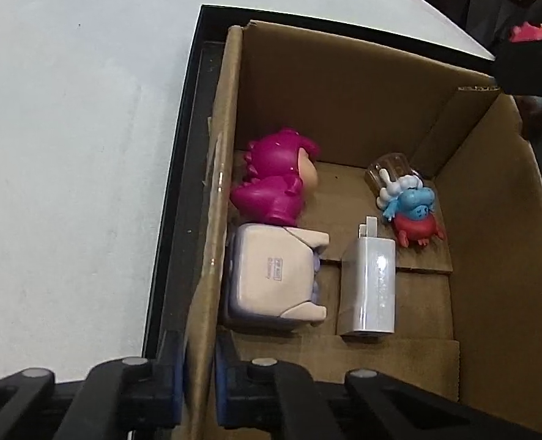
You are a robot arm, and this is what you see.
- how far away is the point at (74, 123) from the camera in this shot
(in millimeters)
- About 260 millimeters.
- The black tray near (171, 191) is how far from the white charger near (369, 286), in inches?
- About 4.2 inches.
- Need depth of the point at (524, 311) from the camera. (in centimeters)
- About 18.0 centimeters.
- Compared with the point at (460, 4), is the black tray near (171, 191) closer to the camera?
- Yes.
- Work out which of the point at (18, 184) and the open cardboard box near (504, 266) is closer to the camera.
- The open cardboard box near (504, 266).
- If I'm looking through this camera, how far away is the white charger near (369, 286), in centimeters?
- About 20.1 centimeters.
